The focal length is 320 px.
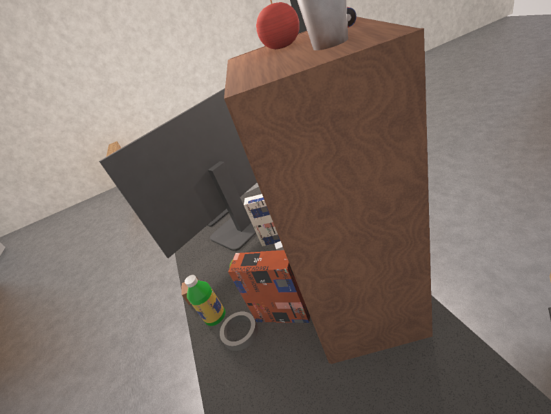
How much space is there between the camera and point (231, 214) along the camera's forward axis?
1141 mm

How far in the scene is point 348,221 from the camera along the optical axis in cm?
48.4

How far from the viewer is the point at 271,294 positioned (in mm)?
761

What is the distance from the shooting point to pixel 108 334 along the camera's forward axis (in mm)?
1846

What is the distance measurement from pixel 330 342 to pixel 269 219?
0.46 metres

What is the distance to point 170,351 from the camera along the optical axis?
63.79 inches

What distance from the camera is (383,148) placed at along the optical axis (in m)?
0.42

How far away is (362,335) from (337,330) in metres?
0.06

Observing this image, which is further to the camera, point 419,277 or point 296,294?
point 296,294

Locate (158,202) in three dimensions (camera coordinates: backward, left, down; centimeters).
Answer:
(-94.0, 34.9, -1.3)

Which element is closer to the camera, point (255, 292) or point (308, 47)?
point (308, 47)

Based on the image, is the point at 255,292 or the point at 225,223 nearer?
the point at 255,292

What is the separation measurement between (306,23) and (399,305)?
0.52 meters

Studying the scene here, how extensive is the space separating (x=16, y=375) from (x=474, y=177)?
295.2 centimetres

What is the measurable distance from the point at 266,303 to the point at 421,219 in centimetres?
44.2

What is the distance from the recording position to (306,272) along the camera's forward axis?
1.757 feet

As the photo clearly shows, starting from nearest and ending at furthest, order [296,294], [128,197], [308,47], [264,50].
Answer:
1. [308,47]
2. [264,50]
3. [296,294]
4. [128,197]

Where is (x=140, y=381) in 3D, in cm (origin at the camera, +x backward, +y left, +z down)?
(-153.3, 65.7, 84.7)

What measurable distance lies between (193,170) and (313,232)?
0.63m

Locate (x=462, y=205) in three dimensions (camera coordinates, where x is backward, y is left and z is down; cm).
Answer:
(-181.5, -107.4, -1.0)

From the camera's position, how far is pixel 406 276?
0.57 meters

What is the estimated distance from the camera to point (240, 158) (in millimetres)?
1134

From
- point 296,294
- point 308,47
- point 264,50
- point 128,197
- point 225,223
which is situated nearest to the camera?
point 308,47
